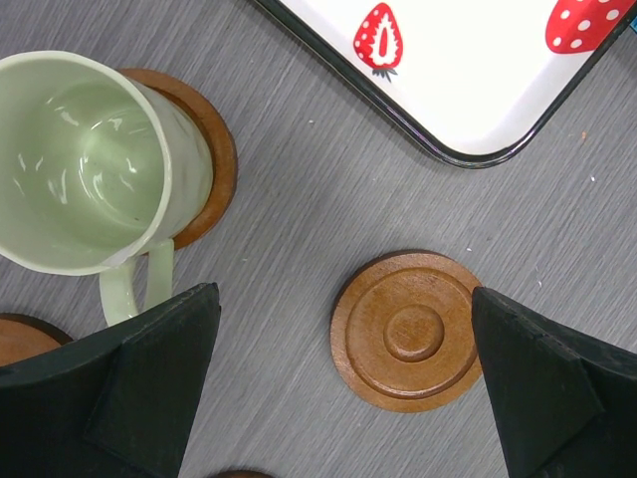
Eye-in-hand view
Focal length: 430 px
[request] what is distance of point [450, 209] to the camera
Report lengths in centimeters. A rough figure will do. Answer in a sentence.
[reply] Seen from the camera, point [450, 209] lies at a depth of 28 centimeters.
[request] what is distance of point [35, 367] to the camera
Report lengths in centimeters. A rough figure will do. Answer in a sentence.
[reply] Seen from the camera, point [35, 367] lies at a depth of 8 centimeters.
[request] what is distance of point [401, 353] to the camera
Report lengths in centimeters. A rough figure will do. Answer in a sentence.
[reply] Seen from the camera, point [401, 353] lies at a depth of 28 centimeters.
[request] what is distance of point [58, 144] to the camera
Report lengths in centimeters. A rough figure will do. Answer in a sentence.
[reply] Seen from the camera, point [58, 144] lies at a depth of 23 centimeters.
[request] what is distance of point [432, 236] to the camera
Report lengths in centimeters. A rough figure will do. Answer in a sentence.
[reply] Seen from the camera, point [432, 236] lies at a depth of 28 centimeters.
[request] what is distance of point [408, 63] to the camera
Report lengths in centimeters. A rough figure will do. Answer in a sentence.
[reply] Seen from the camera, point [408, 63] lies at a depth of 26 centimeters.
